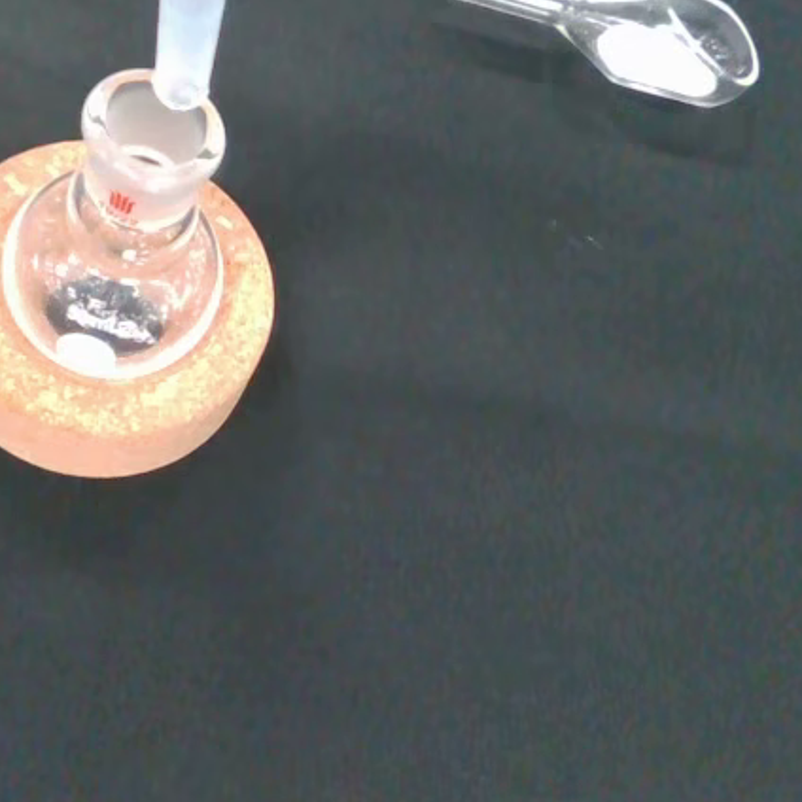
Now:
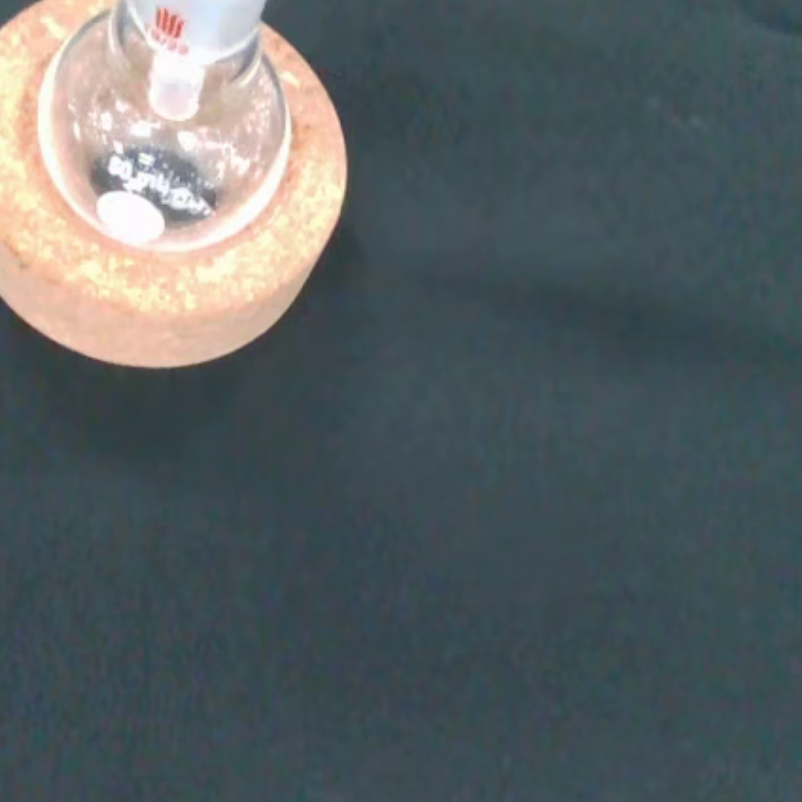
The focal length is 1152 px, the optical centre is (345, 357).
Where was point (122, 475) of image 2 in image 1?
[77, 576]
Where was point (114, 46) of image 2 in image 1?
[72, 213]
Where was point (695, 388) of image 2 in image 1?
[591, 480]
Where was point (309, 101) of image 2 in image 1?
[240, 241]
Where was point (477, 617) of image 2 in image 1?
[396, 695]
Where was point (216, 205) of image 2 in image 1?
[159, 335]
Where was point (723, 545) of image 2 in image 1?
[616, 622]
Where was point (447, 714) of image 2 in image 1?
[369, 783]
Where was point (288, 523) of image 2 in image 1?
[226, 614]
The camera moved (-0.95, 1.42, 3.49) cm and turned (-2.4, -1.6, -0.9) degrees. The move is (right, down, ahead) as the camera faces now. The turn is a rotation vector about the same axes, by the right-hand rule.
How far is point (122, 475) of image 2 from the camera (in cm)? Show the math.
Match in image 1: (77, 576)
Lens distortion: small
Corrected for the turn = (77, 576) rotated by (2.4, 1.6, 0.9) degrees = (109, 521)
Parallax in y = 521 - 475 = 46 px
Pixels from centre = 521 - 357 = 164 px
Depth = (focal length · move down - pixels from centre · move ahead) / parallax = (1152 · 1.42 - 164 · 3.49) / 46 = (1635.84 - 572.36) / 46 = 1063.48 / 46 = 23.1 cm
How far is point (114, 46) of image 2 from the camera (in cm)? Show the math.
Match in image 1: (72, 213)
Lens distortion: small
Corrected for the turn = (72, 213) rotated by (2.4, 1.6, 0.9) degrees = (107, 161)
Parallax in y = 161 - 46 = 115 px
Pixels from centre = 161 - 357 = -196 px
Depth = (focal length · move down - pixels from centre · move ahead) / parallax = (1152 · 1.42 - (-196) · 3.49) / 115 = (1635.84 - (-684.04)) / 115 = 2319.88 / 115 = 20.2 cm
